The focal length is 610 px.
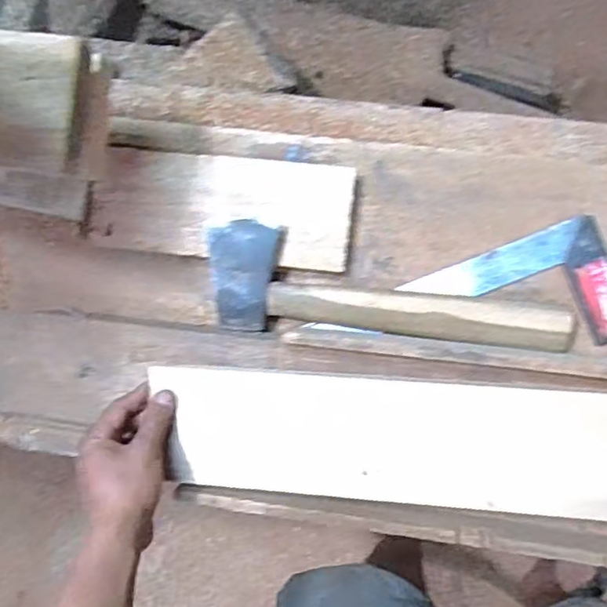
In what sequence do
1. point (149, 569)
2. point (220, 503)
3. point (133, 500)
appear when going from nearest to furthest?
point (133, 500) < point (220, 503) < point (149, 569)

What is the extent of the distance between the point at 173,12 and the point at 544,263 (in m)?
0.837

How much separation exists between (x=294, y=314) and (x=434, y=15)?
46.99 inches

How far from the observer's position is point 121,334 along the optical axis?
60.0 cm

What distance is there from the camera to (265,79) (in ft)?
2.610

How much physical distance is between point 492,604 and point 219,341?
3.111 ft

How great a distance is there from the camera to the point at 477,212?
61.4cm

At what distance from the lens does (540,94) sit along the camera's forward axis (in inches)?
46.13

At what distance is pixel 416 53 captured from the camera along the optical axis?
107.7cm

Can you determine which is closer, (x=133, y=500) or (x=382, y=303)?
(x=133, y=500)

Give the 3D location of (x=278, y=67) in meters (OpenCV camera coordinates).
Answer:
(-0.033, -0.315, 0.808)

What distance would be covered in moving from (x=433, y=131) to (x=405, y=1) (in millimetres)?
1026

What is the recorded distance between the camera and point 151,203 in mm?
639

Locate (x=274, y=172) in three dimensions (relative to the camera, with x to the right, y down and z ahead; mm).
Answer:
(-29, -134, 623)

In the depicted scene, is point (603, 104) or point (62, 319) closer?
point (62, 319)

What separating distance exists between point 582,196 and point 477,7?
1.087 metres

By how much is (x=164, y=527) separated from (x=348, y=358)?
0.879m

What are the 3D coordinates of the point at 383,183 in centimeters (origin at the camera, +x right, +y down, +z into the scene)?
(8.3, -12.5, 62.8)

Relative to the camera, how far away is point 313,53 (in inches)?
41.61

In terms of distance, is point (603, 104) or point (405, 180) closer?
point (405, 180)

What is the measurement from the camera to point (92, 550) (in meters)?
0.444

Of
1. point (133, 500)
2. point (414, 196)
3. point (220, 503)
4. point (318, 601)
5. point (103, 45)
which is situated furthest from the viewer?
point (103, 45)

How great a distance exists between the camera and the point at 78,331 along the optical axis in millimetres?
606
